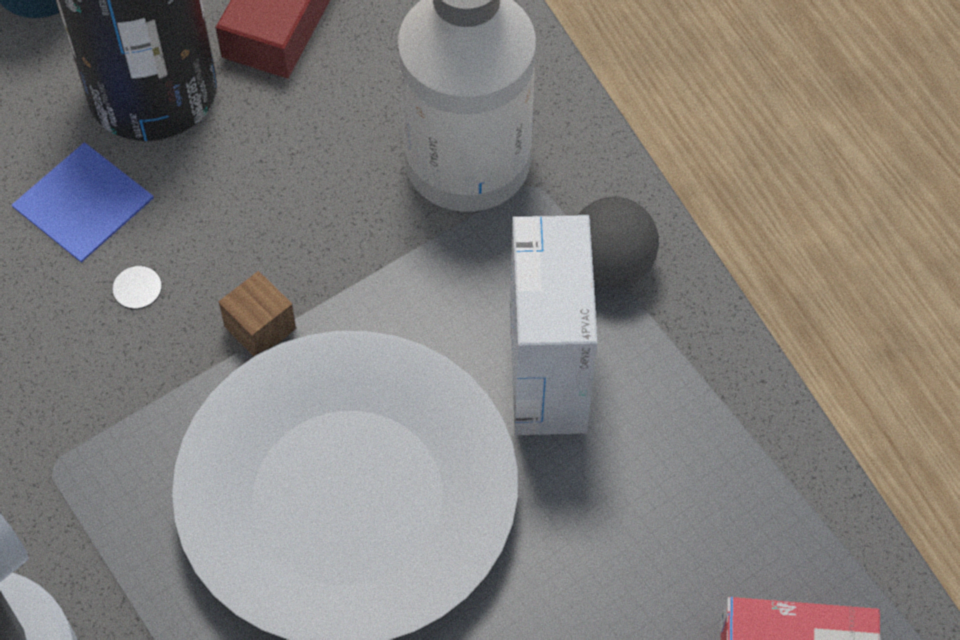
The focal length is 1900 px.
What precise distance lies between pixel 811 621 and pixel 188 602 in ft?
0.882

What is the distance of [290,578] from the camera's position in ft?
2.718

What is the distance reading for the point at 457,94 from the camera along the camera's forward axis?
2.773 ft

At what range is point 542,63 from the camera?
0.974 metres

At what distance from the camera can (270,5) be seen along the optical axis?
95.7 centimetres

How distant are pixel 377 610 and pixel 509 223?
21.3cm

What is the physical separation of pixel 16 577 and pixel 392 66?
0.331m

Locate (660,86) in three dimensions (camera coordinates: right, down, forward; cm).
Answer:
(19.0, -24.6, 199.8)

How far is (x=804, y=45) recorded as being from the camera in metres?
2.025

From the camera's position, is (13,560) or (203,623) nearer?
(13,560)

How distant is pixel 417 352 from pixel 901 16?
1316mm

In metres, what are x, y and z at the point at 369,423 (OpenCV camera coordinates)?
(-0.051, 0.047, 0.868)

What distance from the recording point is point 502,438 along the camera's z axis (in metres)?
0.847

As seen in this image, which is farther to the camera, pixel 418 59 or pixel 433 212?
pixel 433 212

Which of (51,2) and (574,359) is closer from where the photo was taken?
(574,359)

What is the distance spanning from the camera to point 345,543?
83.9 centimetres

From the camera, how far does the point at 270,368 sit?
0.867 m
